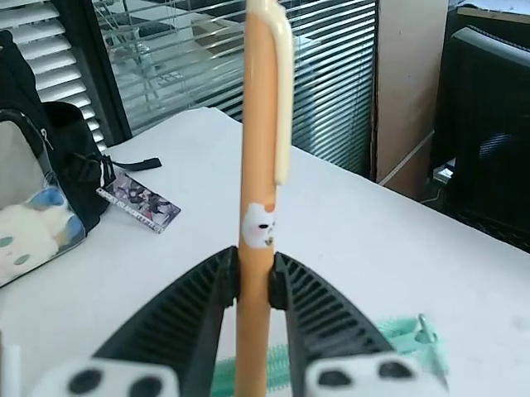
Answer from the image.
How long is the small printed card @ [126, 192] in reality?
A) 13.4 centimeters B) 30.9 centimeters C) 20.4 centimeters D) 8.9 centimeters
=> D)
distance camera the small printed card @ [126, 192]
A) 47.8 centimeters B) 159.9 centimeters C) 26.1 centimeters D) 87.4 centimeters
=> A)
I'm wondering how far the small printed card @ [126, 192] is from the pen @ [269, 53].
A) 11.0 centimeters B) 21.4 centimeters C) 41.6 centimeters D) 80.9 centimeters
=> C)
